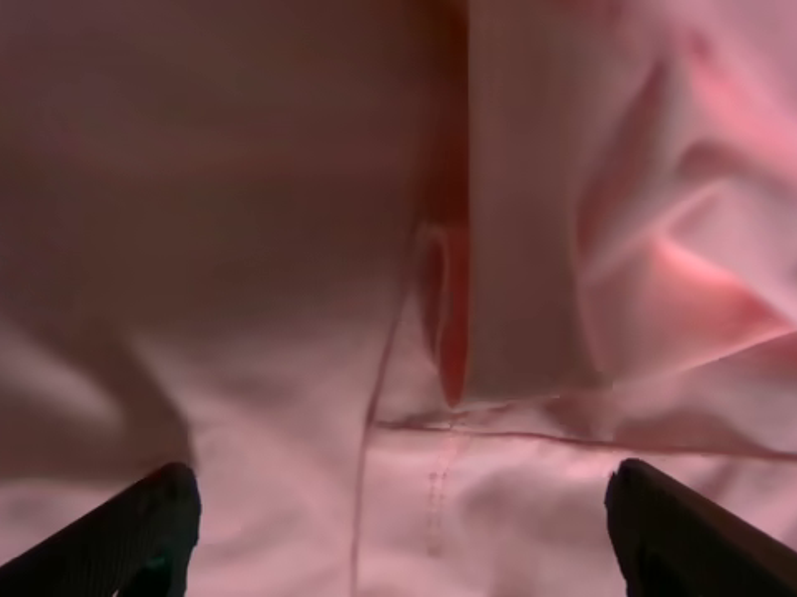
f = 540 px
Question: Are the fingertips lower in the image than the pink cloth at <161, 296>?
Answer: yes

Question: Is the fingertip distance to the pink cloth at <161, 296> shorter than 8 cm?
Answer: yes

